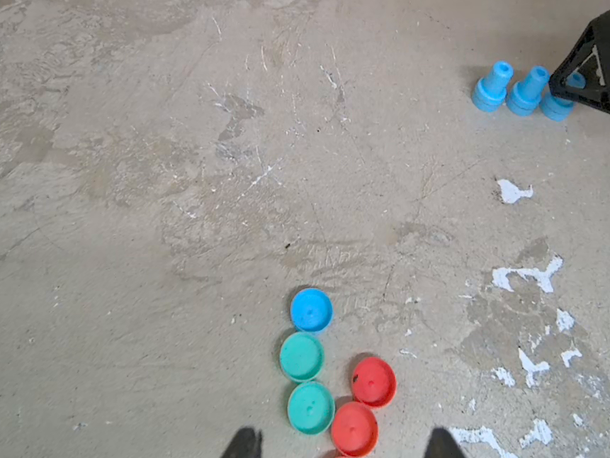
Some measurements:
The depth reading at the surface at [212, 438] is 10.7 inches.
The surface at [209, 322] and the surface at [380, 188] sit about 5.9 inches from each other.
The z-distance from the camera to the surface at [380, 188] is 13.9 inches.
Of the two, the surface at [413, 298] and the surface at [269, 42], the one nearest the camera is the surface at [413, 298].
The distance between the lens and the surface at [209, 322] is 11.7 inches.
